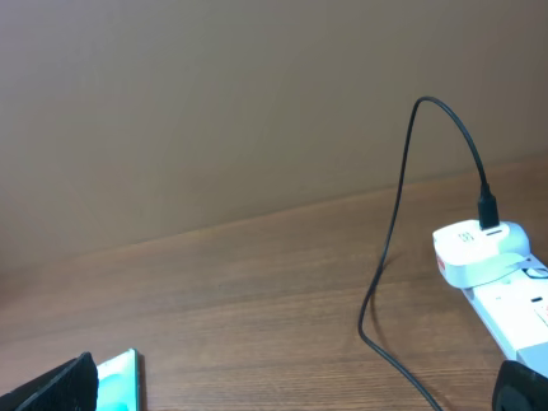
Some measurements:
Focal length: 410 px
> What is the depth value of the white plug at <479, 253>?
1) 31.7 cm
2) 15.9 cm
1) 31.7 cm
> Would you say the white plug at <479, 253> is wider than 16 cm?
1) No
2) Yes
1) No
